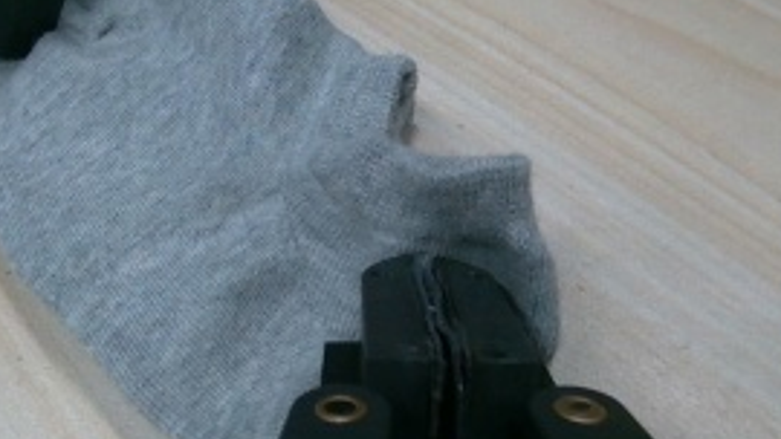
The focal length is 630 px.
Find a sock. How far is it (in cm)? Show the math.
Position in the image: (189, 197)
Opposite edges: (52, 350), (412, 64)
Size in pixels = sqrt((412 - 52)^2 + (350 - 64)^2) = 460 px
True size: about 9.2 cm
Distance = focal length * true size / size in pixels = 630 * 9.2 / 460 = 12.6 cm
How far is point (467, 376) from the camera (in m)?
0.07
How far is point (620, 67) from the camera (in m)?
0.14
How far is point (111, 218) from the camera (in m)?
0.12
